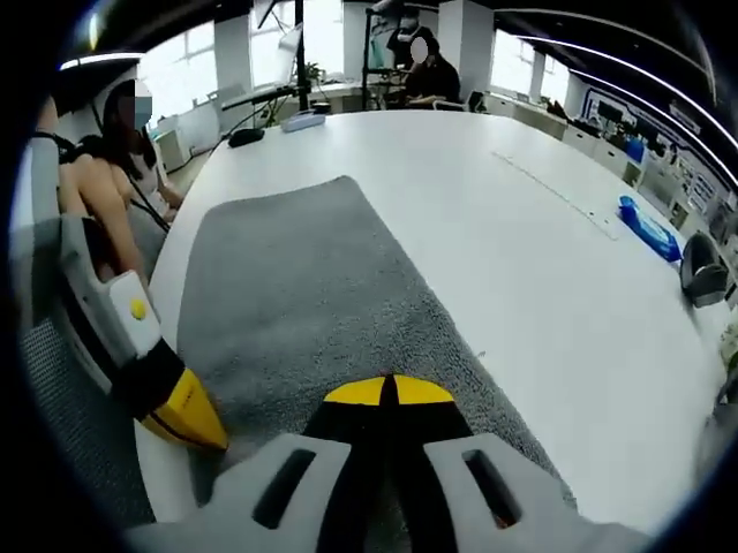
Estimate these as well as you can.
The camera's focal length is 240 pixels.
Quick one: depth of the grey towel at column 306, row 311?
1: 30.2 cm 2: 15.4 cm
2
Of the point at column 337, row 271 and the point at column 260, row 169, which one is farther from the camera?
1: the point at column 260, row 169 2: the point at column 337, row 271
1
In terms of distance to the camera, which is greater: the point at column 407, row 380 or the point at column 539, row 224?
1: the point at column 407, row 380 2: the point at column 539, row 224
2
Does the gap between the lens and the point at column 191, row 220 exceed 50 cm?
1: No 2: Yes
1
